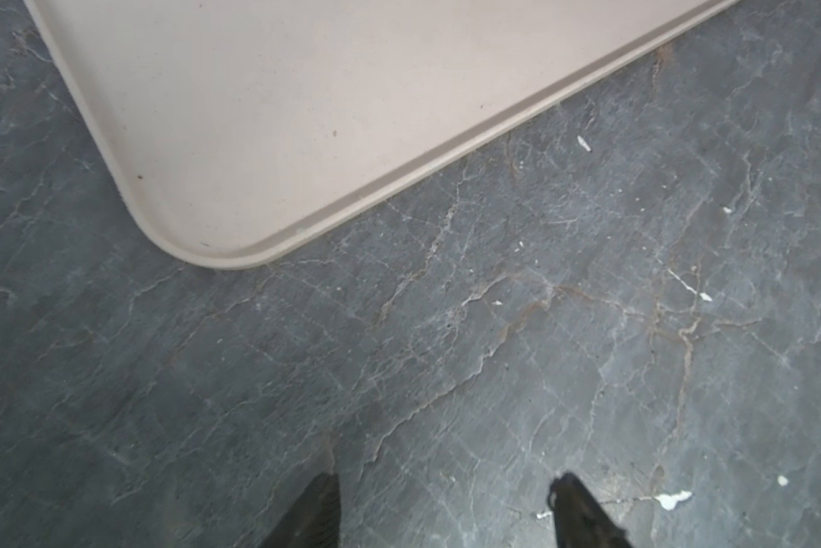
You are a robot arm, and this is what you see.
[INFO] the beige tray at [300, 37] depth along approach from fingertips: 5.8 in
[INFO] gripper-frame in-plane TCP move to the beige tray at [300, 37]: Left 2.5 in and up 3.3 in
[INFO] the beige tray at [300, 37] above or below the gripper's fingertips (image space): Above
